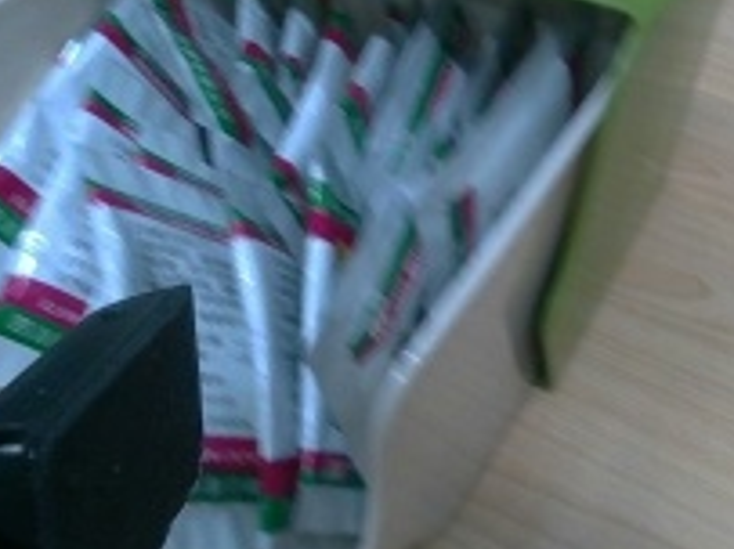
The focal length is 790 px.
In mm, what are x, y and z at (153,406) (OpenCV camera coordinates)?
(-22, 14, 82)

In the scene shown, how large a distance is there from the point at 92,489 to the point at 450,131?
135 millimetres

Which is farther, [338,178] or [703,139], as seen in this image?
[703,139]

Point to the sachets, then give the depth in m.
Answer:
(254, 193), 0.175 m

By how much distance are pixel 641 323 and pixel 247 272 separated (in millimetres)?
155

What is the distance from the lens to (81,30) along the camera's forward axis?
203mm

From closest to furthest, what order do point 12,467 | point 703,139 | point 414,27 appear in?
point 12,467, point 414,27, point 703,139

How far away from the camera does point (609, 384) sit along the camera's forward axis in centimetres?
24.3

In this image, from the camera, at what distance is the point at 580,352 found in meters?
0.251

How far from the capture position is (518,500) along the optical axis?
218 mm

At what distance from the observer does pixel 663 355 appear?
24.9 centimetres

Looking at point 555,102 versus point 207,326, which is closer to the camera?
point 207,326

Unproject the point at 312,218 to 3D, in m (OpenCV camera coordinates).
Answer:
(-0.011, -0.012, 0.166)

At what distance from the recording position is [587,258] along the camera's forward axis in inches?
8.00

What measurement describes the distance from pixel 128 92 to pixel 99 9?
0.026 m

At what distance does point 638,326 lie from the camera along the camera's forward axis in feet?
0.842

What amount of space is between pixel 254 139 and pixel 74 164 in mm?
41

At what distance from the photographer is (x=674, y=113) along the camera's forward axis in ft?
0.826
